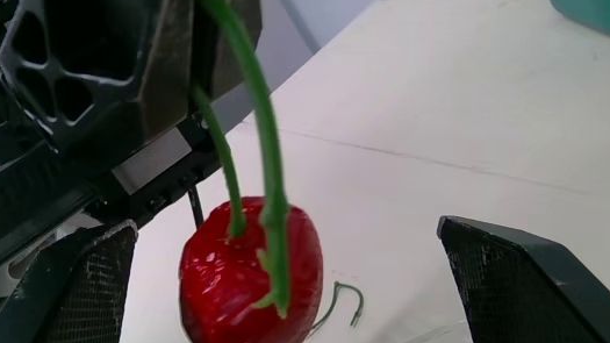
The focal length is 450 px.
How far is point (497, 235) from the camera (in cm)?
7.9
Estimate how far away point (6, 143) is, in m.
0.110
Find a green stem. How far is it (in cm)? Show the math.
Location: (237, 227)
Edge pixels: (202, 89), (241, 235)
Size in the image = √((241 - 202)² + (235 - 89)²) = 151 px
True size ≈ 2.8 cm
Distance from the camera = focal length · true size / size in the image = 450 · 2.8 / 151 = 8.3 cm
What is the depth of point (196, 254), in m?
0.088
